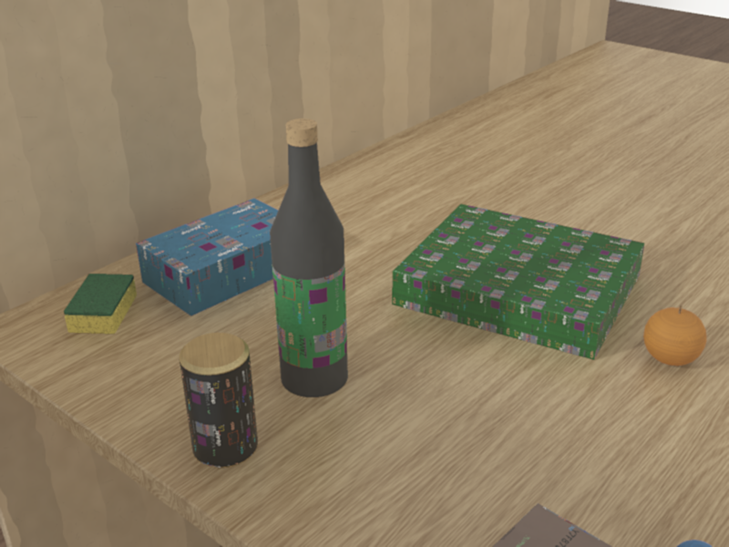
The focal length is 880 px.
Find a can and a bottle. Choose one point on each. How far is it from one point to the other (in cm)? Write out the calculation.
Can: at (219, 399), depth ≈ 82.4 cm
Bottle: at (309, 274), depth ≈ 88.7 cm
Offset across the image ≈ 14.1 cm
Depth offset = 88.7 − 82.4 = 6.3 cm
Straight-line distance = √(offset across the image² + depth offset²) = √(14.1² + 6.3²) = 15.4 cm
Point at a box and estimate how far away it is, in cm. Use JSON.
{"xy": [210, 257], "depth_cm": 111.5}
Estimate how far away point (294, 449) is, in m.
0.893
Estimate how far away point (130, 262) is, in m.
1.232
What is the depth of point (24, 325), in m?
1.097
